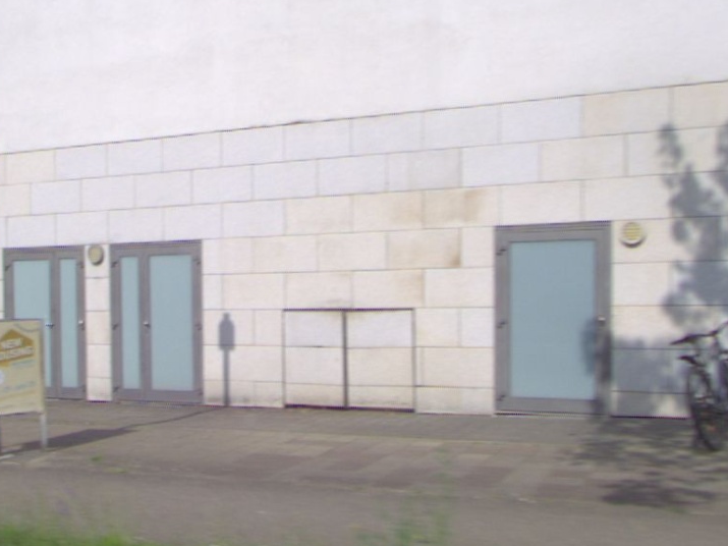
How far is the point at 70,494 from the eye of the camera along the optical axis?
7.26m

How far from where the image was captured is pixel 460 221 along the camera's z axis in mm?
12288

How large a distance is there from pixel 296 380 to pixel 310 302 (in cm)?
99

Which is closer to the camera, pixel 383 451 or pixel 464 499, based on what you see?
pixel 464 499

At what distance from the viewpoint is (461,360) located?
1223 cm

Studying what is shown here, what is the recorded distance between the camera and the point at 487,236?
12.2 m

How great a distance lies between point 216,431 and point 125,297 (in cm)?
377

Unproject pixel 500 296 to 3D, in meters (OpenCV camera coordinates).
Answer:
(1.56, 0.28, 12.11)

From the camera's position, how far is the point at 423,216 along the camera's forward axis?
1245 cm

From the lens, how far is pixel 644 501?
7.30 m

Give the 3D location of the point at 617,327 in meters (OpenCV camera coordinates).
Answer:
(2.77, 0.59, 11.68)

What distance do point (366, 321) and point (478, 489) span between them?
16.7 feet

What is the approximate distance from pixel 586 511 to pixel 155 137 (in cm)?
881

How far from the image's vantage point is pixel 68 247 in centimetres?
1416

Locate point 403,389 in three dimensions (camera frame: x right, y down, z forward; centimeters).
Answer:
(46, 138, 1248)

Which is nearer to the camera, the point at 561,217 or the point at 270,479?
the point at 270,479

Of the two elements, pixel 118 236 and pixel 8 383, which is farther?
pixel 118 236

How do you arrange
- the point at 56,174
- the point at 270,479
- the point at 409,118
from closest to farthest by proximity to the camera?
1. the point at 270,479
2. the point at 409,118
3. the point at 56,174

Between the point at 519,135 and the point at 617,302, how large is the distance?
215 cm

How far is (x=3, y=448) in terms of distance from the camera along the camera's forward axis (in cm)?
942

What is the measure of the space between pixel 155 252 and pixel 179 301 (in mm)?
756

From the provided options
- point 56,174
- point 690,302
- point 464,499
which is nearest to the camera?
point 464,499

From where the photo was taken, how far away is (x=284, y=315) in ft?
42.7
